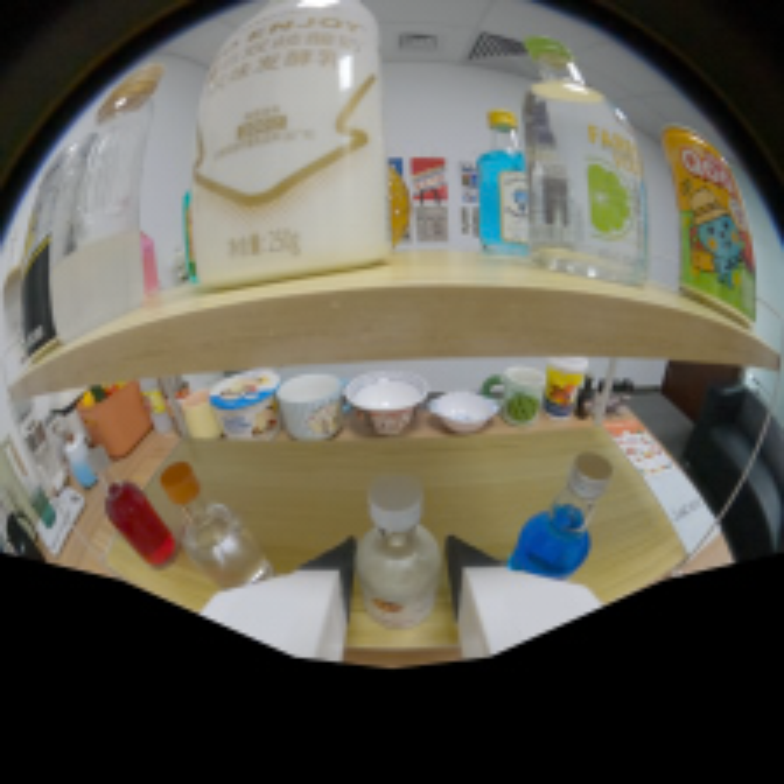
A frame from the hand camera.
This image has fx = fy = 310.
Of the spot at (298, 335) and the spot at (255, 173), the spot at (298, 335) is lower.
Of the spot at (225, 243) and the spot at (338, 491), the spot at (338, 491) is lower.
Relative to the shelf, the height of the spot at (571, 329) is 163 mm.
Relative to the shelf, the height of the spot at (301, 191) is 187 mm.
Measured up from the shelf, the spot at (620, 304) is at 167 mm.
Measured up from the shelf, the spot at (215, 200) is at 190 mm.
